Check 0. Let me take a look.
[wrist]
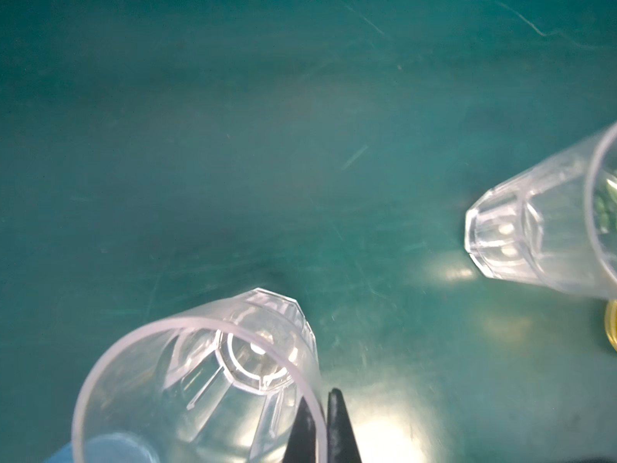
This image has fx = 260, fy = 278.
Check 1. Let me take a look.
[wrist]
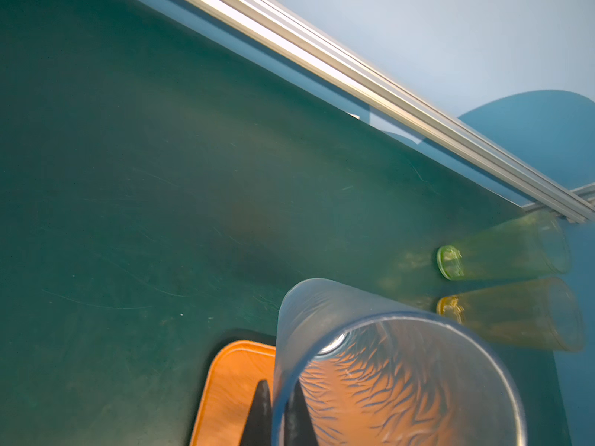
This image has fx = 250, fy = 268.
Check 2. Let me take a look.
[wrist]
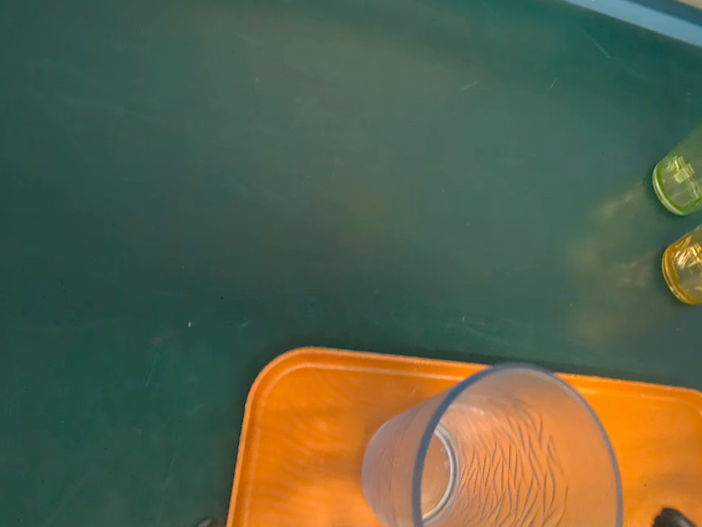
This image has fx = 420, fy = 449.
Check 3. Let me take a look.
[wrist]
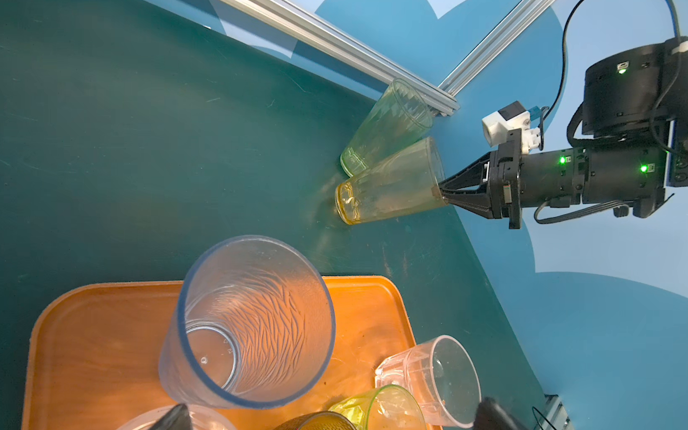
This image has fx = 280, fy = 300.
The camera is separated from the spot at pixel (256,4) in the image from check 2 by 355 mm.
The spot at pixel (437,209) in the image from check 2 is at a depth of 325 mm.
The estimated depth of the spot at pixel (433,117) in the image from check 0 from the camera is 202 mm.
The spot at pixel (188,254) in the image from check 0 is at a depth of 173 mm.
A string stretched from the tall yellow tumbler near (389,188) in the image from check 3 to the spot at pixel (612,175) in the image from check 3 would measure 220 mm.
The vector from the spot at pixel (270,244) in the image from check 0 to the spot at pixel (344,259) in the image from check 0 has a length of 53 mm.
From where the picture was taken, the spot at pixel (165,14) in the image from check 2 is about 338 mm away.
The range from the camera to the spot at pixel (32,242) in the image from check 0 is 166 mm.
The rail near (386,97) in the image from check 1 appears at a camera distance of 389 mm.
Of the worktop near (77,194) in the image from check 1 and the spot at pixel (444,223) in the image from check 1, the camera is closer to the worktop near (77,194) in the image from check 1.
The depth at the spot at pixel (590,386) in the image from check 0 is 188 mm.
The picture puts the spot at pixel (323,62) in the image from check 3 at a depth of 568 mm.
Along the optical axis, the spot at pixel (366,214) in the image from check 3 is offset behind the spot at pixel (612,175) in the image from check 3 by 141 mm.
